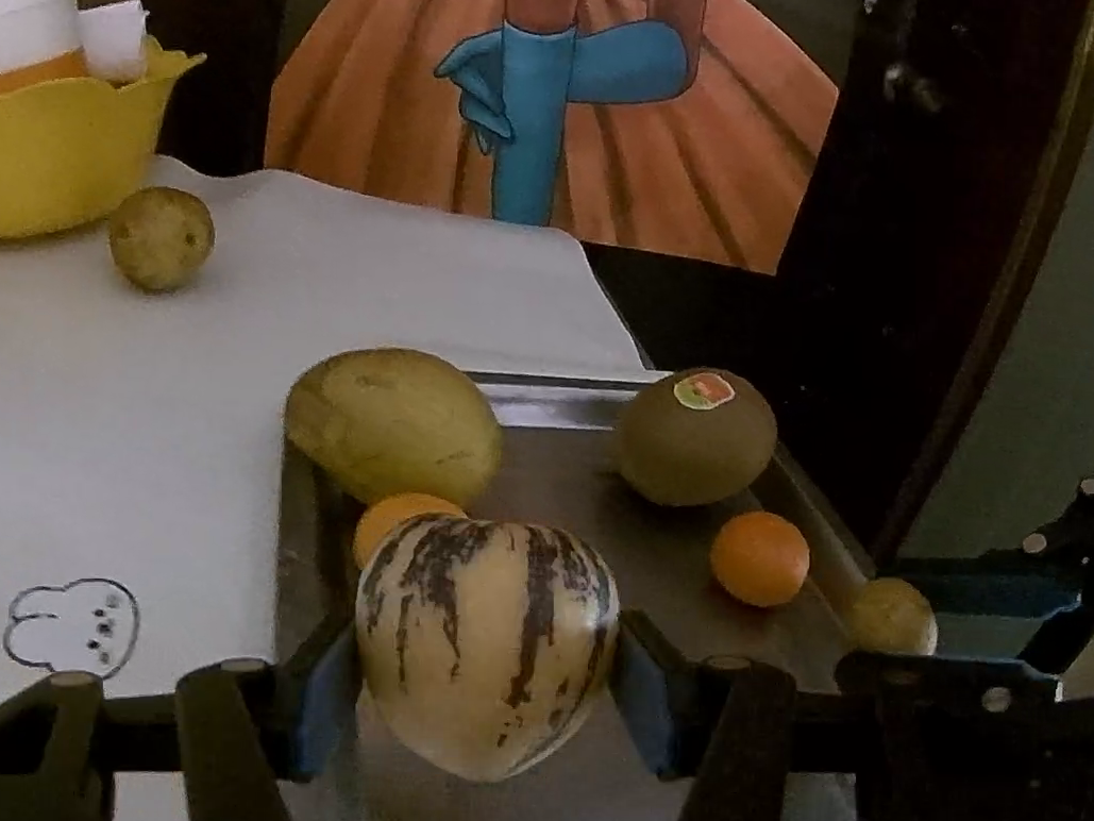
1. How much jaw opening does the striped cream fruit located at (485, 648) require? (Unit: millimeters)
48 millimeters
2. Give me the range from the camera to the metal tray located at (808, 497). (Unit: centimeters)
29.4 centimeters
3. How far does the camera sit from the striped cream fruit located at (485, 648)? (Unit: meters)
0.129 meters
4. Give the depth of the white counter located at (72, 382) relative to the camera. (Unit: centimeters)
29.4 centimeters
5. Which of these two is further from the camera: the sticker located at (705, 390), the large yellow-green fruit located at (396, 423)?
the sticker
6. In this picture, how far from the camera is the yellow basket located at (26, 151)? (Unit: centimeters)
33.6 centimeters
